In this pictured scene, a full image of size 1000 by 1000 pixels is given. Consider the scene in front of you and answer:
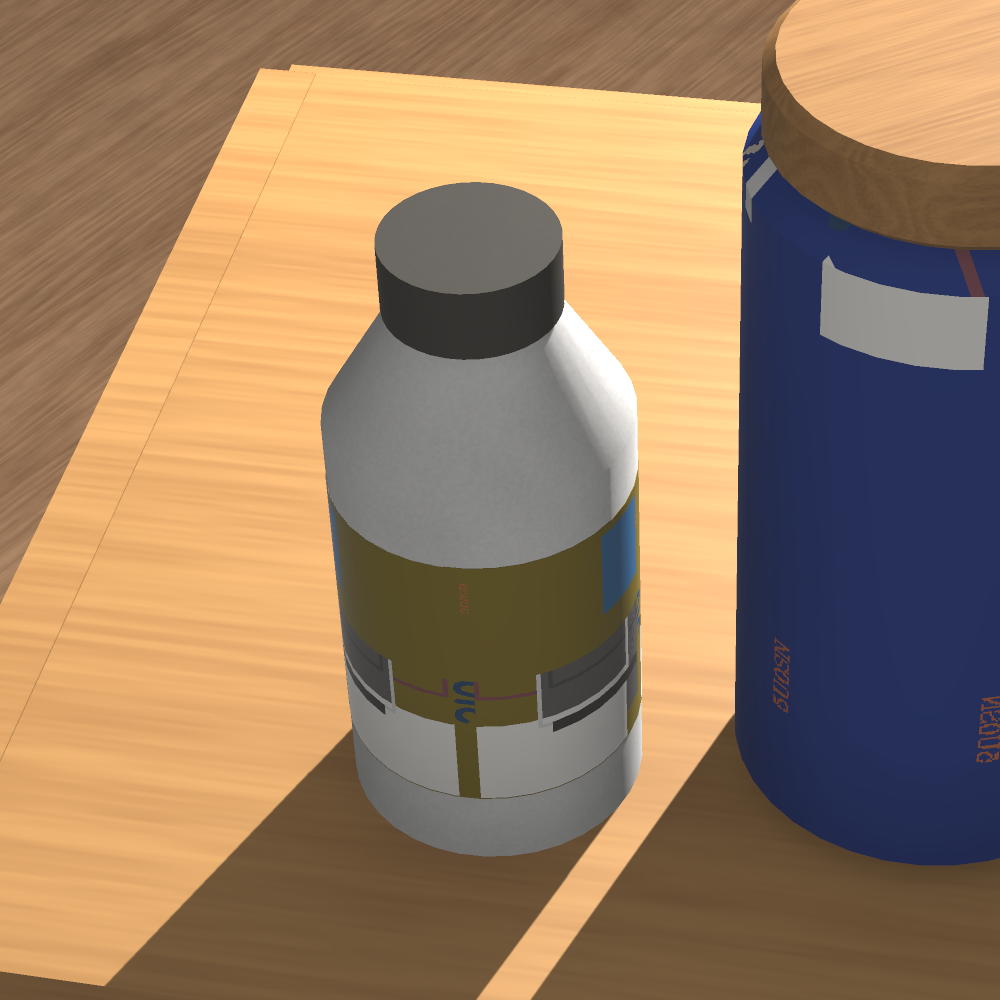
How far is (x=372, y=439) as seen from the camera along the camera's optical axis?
49.0 cm

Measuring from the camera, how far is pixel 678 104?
71.5 cm

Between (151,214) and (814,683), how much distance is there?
2479 millimetres

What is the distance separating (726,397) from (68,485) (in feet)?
0.450

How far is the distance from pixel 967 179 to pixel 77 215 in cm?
256.2

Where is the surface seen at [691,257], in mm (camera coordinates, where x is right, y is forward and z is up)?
(42, 670, 54)

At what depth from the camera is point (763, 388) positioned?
1.579 ft

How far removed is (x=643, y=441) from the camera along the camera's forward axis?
0.623 m

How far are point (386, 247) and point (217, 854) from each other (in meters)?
0.125

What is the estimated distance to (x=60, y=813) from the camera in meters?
0.551

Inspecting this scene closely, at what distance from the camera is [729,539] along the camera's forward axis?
23.60 inches

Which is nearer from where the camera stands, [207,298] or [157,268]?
[207,298]

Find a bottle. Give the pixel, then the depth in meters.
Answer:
[486, 534], 0.488 meters

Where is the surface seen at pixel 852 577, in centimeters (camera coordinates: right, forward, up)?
(5.7, 48.7, -1.2)

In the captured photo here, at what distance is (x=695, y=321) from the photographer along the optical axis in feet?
2.140

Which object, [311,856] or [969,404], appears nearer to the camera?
[969,404]

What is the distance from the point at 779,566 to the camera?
500mm
